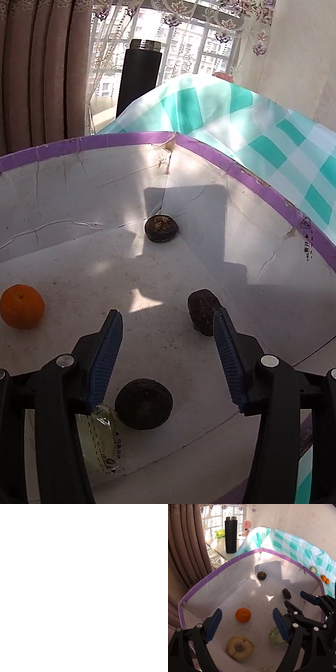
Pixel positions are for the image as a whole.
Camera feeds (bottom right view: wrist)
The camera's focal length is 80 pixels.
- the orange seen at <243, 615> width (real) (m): 0.04
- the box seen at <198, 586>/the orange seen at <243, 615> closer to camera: box
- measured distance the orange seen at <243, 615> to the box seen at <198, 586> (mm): 127
